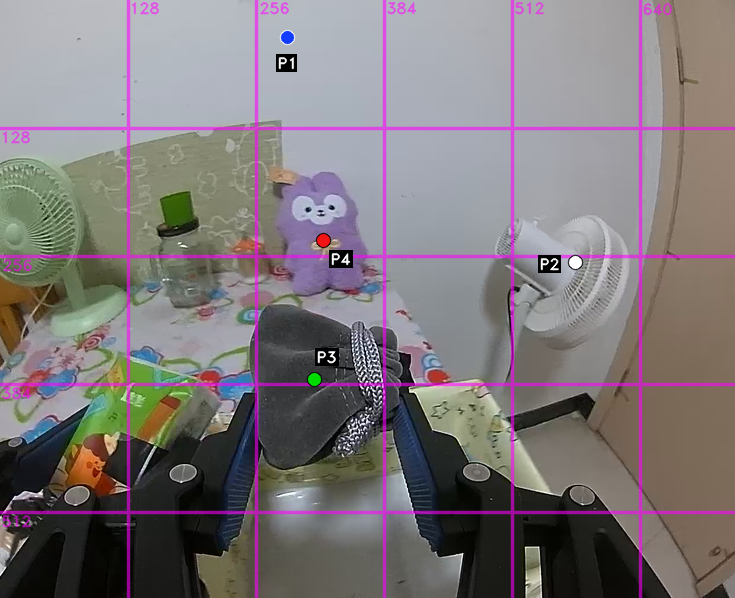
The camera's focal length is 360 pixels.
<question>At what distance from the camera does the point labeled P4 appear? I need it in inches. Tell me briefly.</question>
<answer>Looks like 22.7 inches.</answer>
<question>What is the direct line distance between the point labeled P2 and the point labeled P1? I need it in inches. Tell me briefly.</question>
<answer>Straight line: 26.7 inches.</answer>
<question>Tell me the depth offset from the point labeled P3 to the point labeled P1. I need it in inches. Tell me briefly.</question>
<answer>by 16.1 inches</answer>
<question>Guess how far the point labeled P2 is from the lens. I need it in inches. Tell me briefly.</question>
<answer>Looks like 24.8 inches.</answer>
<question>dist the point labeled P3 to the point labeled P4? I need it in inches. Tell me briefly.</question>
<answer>Approximately 19.0 inches.</answer>
